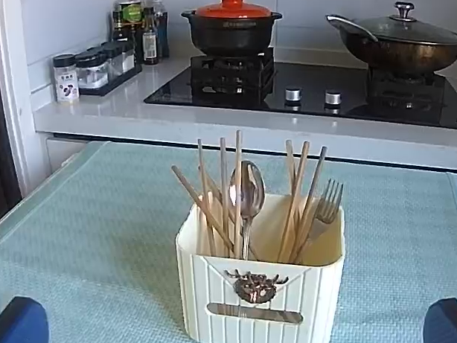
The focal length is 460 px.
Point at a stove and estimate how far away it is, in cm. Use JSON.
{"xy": [312, 97], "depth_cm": 104.8}
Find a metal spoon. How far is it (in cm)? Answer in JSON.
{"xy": [247, 190], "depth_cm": 50.4}
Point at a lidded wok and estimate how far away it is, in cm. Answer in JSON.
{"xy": [402, 45], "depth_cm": 90.8}
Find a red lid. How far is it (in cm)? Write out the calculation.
Position in the image: (233, 8)
Endpoints: (200, 6), (264, 6)
Span in pixels = 264 - 200 = 64 px
Physical span ~ 16.2 cm
Depth = focal length * physical span / span in pixels = 460 * 16.2 / 64 = 116.4 cm
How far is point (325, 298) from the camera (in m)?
0.418
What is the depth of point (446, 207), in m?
0.715
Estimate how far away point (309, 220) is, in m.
0.506
